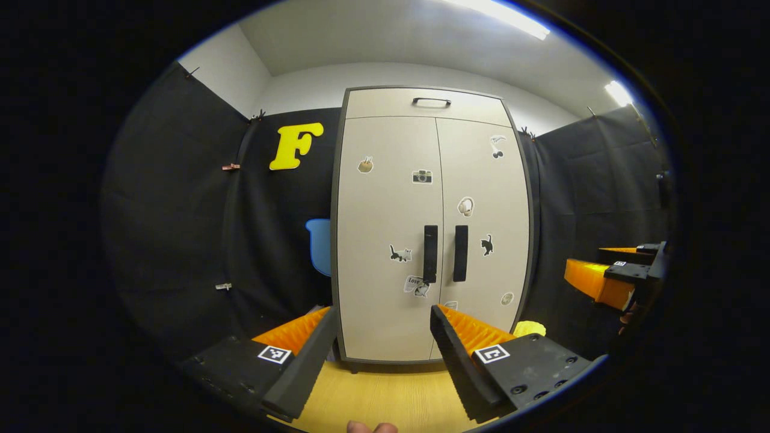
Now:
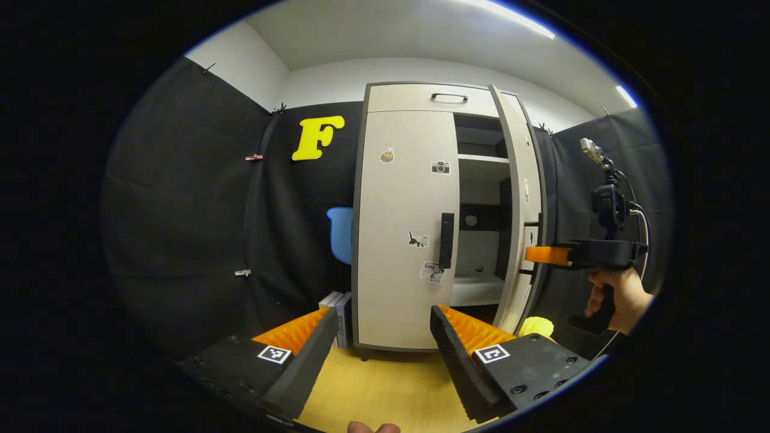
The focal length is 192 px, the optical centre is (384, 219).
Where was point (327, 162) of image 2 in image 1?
[305, 171]
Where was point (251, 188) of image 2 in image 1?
[228, 199]
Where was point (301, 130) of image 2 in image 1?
[279, 138]
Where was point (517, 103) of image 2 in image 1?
[501, 107]
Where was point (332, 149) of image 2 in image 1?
[310, 158]
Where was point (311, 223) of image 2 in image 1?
[289, 235]
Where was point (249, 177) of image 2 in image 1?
[227, 188]
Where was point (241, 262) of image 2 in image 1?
[221, 275]
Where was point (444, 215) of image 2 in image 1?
[427, 228]
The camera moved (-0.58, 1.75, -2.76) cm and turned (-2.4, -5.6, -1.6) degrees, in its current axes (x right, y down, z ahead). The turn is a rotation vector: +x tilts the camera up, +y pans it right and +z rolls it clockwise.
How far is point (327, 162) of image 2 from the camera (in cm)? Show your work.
Match in image 1: (305, 171)
Lens distortion: too large to triangulate
Depth ≈ 92.7 cm
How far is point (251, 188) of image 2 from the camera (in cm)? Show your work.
Match in image 1: (228, 199)
Lens distortion: too large to triangulate
Depth ≈ 86.9 cm
